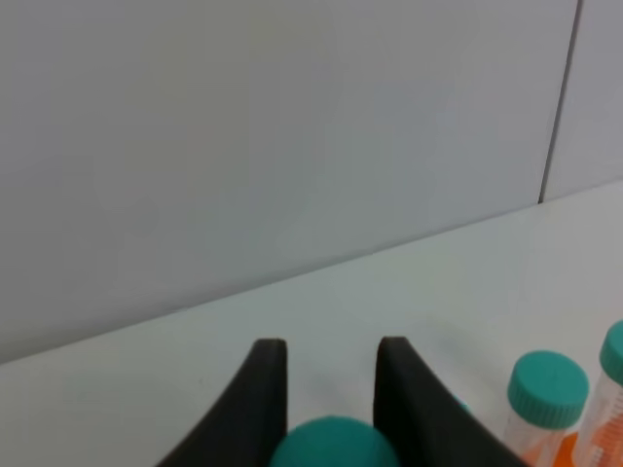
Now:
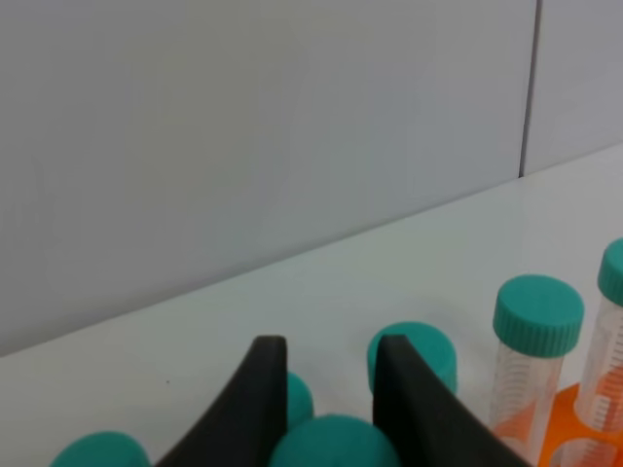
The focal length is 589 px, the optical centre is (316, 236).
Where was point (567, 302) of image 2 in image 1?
[574, 382]
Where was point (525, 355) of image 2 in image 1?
[533, 423]
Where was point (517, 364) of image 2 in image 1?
[525, 428]
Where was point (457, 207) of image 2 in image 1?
[476, 231]
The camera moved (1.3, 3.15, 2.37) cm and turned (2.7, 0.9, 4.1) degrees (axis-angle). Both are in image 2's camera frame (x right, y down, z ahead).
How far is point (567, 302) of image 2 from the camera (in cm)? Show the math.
Same point in image 1: (574, 382)
Lens distortion: small
Corrected for the turn = (574, 382) rotated by (-2.7, -0.9, -4.1) degrees = (577, 392)
Shift in y = 392 − 302 = 90 px
Pixels from centre = 392 − 236 = 156 px
Depth = (focal length × move down − pixels from centre × move ahead) ÷ shift = (589 × 3.15 − 156 × 2.37) ÷ 90 = (1855.35 − 369.72) ÷ 90 = 1485.63 ÷ 90 = 16.5 cm
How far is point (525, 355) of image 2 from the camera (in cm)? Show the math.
Same point in image 1: (533, 423)
Lens distortion: small
Corrected for the turn = (533, 423) rotated by (-2.7, -0.9, -4.1) degrees = (540, 437)
Shift in y = 437 − 355 = 82 px
Pixels from centre = 437 − 236 = 201 px
Depth = (focal length × move down − pixels from centre × move ahead) ÷ shift = (589 × 3.15 − 201 × 2.37) ÷ 82 = (1855.35 − 476.37) ÷ 82 = 1378.98 ÷ 82 = 16.8 cm
